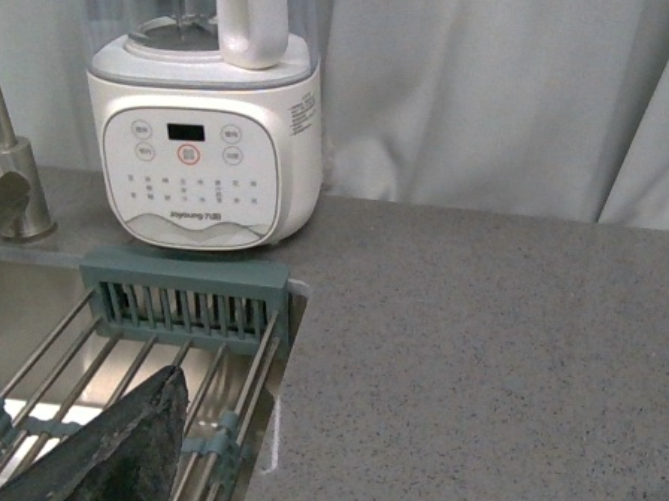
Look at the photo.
How far does the white blender at <206, 136> lie from the point of view of this shot, in inches? Digits only.

19.5

At what distance from the camera does the spot at <282, 55> appear, in inches? Digits only.

20.2

Would you say the spot at <657, 163> lies more than 10 in from where the camera is? Answer yes or no.

Yes.

Can you measure the spot at <144, 319> to the white blender at <206, 136>, in inches? Digits only.

8.2

Estimate how far the spot at <657, 163> lies from the spot at <282, 55> in the physical scene. I need it in inches. Digits only.

16.4

In three-dimensional space, how far apart are the spot at <523, 35> and the spot at <259, 377>, in inches? Digits only.

16.2

How much distance separates the camera from the spot at <38, 454>, in inches? Digits only.

18.7

Camera distance of the spot at <259, 377>, in inches? Digits only.

20.1

